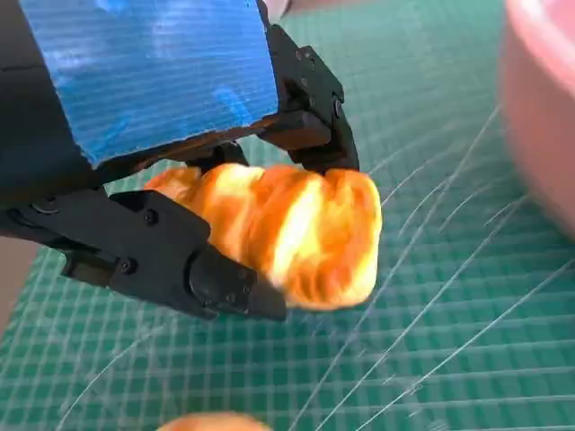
depth of the spot at 503,311
Use centimetres.
15.4
Locate a golden bread and estimate the distance from the camera (centimetres). (Use "can't see it" if it's out of view.)
287,233, 12.5 cm
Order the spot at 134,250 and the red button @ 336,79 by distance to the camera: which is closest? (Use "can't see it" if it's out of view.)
can't see it
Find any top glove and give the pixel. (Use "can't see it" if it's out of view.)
can't see it
